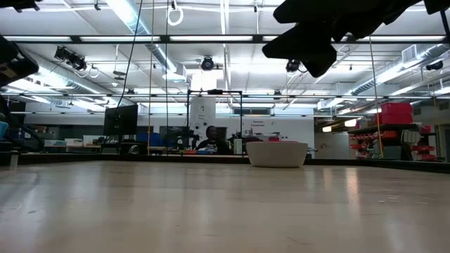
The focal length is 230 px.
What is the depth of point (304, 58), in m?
0.230
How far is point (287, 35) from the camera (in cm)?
22.7
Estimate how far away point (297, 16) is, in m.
0.171
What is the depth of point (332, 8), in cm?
16.8
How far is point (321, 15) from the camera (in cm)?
17.4
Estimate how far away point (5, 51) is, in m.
0.238
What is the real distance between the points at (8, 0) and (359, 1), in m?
0.325
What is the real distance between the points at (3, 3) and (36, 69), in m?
0.074
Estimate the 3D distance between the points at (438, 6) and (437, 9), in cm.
0.3
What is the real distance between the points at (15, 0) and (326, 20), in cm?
31.7
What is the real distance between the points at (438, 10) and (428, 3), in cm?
1.2
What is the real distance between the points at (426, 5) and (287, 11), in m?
0.203
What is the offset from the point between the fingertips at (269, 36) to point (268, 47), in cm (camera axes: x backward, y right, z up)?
-2.1, 0.3, -0.2
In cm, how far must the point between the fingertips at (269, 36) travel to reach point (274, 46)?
2.4
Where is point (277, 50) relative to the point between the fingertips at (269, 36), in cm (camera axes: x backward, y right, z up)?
-2.1, 1.1, -0.6
